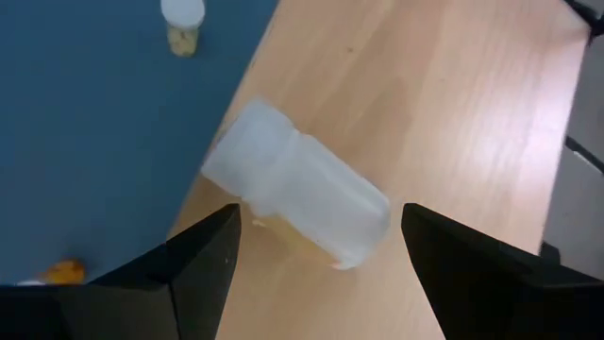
The gripper is lined up with the translucent white plastic bottle once it moves 0.4 inches left and 0.5 inches up.
From the lens, the translucent white plastic bottle is about 4.1 inches away.
